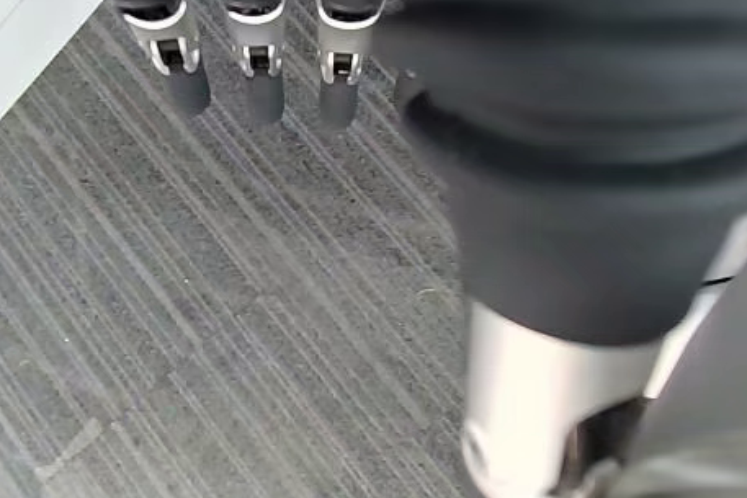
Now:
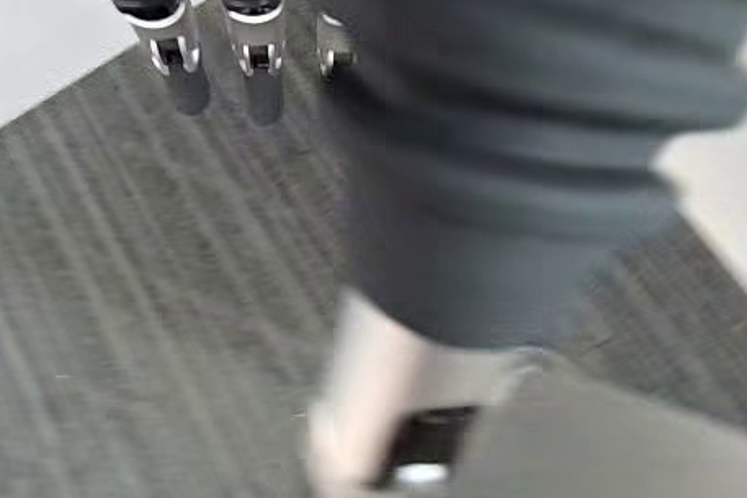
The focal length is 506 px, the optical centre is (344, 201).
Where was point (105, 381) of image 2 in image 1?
[227, 281]
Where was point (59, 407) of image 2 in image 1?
[192, 308]
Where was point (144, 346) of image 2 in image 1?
[256, 245]
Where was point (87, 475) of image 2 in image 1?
[232, 364]
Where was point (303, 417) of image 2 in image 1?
[425, 292]
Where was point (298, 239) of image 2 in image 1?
[390, 113]
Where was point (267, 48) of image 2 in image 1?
on the gripper
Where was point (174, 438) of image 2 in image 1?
[302, 324]
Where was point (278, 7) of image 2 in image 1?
on the gripper
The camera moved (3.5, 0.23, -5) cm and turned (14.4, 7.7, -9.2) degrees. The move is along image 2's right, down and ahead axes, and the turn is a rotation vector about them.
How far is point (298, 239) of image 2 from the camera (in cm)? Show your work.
Match in image 1: (390, 113)
Lens distortion: small
Corrected for the turn = (390, 113) rotated by (-14.4, -7.7, 9.2) degrees = (325, 244)
Disparity in x = 325 - 298 = 27 px
Pixels from centre = 325 - 344 = -19 px
Depth = (focal length × move right - pixels from centre × move ahead) / disparity = (506 × 3.5 - (-19) × (-5)) / 27 = (1771 - 95) / 27 = 1676 / 27 = 62.1 cm
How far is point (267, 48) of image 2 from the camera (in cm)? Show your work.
Match in image 1: it moves with the camera, so can't triangulate
Estimated depth ≈ 19.1 cm
